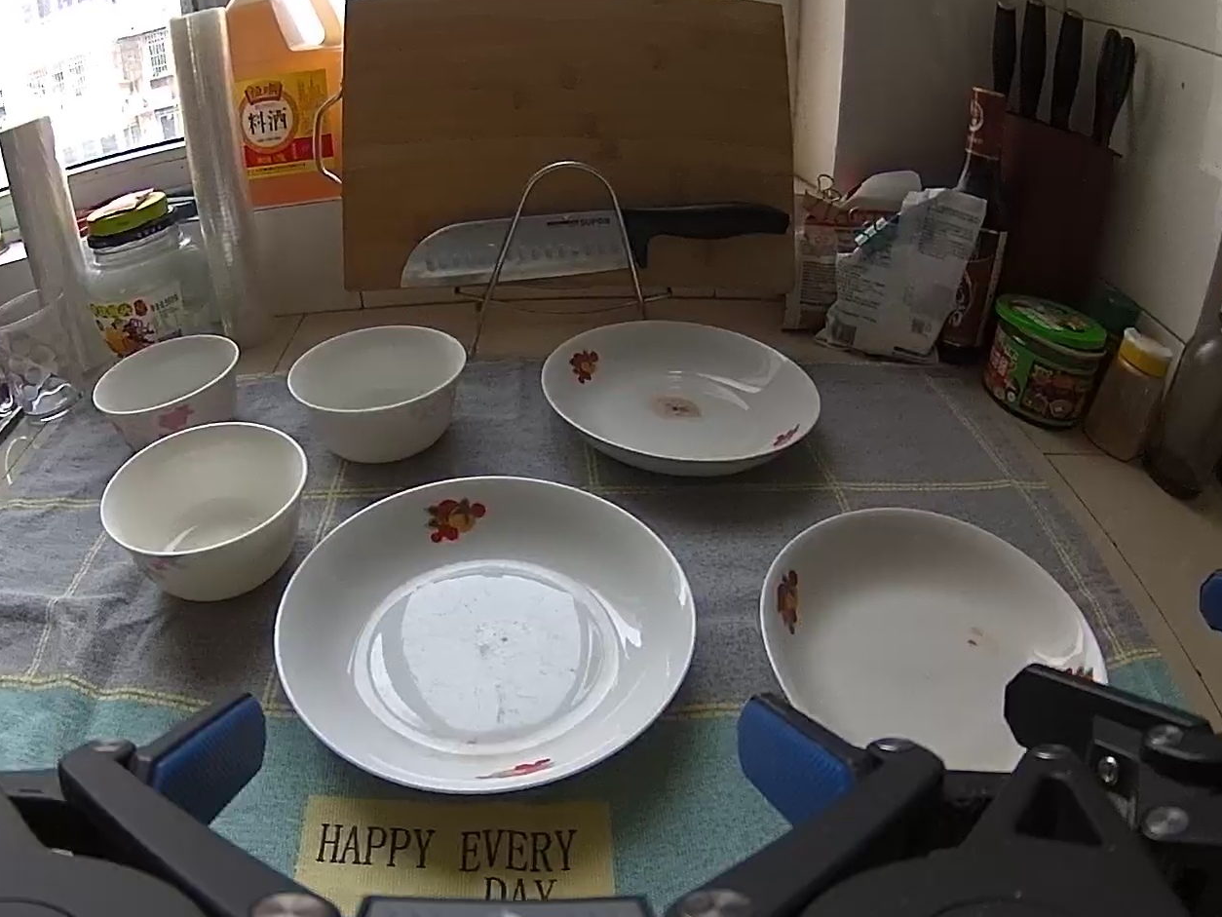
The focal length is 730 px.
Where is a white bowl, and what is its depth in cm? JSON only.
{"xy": [206, 508], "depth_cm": 39.0}
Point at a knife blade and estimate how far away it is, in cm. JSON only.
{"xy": [562, 244], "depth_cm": 51.0}
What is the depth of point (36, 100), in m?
0.61
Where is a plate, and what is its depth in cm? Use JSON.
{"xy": [476, 635], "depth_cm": 33.1}
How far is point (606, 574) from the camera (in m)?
0.35
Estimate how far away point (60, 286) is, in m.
0.53
